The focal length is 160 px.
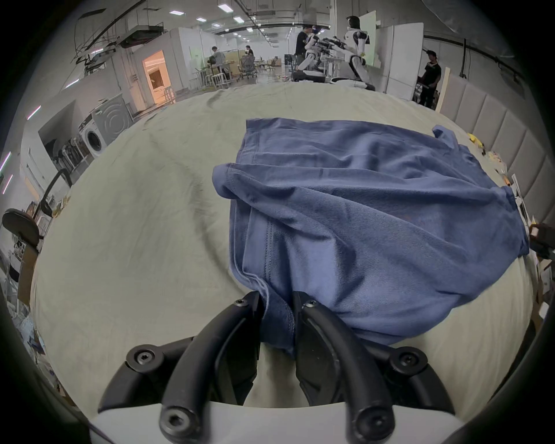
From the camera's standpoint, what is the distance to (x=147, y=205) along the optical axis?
0.152 m

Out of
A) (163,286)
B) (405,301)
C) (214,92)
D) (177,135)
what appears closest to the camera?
(405,301)

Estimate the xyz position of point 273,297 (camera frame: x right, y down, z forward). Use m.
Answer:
(-0.002, 0.044, 0.091)

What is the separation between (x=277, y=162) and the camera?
0.160m

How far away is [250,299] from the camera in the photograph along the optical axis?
0.086 m

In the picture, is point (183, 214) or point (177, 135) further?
point (177, 135)

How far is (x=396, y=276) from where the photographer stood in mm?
88

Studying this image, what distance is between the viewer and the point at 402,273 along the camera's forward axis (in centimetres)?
8.8

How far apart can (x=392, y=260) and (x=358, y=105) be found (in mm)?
446

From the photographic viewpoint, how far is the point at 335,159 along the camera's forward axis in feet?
0.529

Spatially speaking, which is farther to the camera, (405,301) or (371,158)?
(371,158)

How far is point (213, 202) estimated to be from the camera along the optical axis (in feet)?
0.475

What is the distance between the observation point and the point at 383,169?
16.1 centimetres

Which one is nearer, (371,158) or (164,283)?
(164,283)

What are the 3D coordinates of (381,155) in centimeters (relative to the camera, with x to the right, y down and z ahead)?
(13.5, -8.8, 17.7)

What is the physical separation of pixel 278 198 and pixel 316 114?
10.42 inches

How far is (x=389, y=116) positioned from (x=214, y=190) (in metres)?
0.456

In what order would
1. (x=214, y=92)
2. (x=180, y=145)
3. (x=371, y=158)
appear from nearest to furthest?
(x=371, y=158), (x=180, y=145), (x=214, y=92)

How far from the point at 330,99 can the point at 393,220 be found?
0.443m

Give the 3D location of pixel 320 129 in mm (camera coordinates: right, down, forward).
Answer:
(64, -140, 216)

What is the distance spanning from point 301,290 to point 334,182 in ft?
0.287

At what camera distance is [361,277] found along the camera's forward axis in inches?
3.63

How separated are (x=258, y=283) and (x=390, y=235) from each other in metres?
0.092
